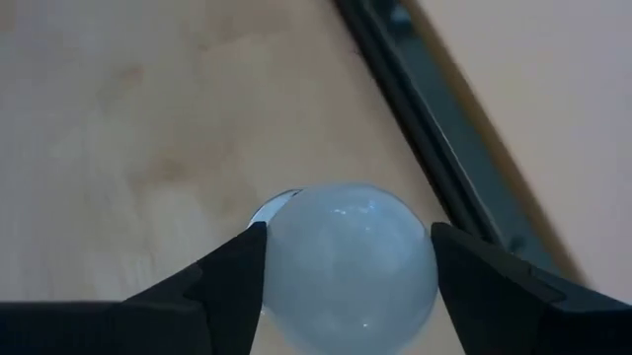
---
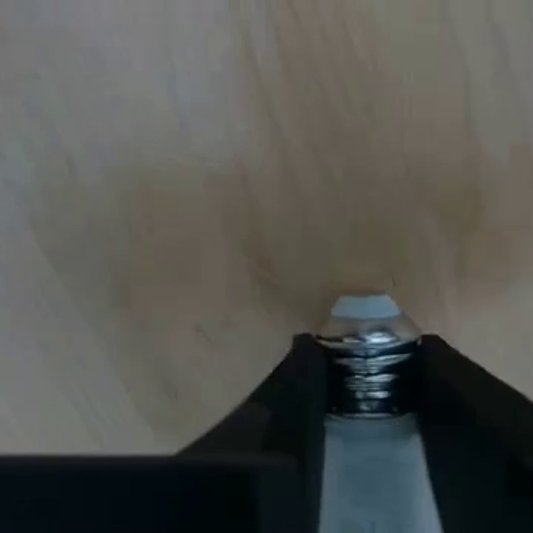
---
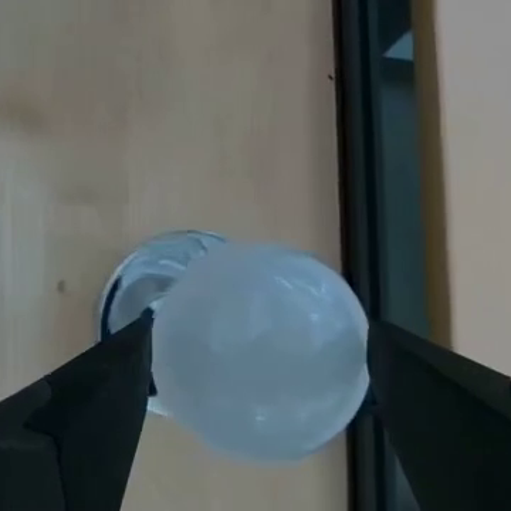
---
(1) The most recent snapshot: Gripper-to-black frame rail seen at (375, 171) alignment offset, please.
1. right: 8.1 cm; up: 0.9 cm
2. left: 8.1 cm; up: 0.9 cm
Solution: 1. right: 8.1 cm; up: 0.9 cm
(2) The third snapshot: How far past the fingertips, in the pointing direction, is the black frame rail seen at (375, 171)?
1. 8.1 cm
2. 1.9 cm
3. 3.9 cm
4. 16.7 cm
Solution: 4. 16.7 cm
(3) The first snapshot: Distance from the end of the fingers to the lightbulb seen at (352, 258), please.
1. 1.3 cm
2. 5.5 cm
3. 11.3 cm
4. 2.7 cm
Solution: 1. 1.3 cm
